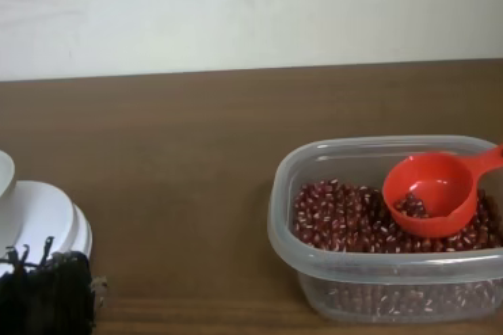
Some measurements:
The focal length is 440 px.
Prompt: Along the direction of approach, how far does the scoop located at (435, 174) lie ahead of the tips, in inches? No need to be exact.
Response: 7

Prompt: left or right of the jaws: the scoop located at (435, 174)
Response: right

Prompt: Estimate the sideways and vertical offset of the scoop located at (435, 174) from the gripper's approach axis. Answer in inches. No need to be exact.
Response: 3 to the right, then 4 down

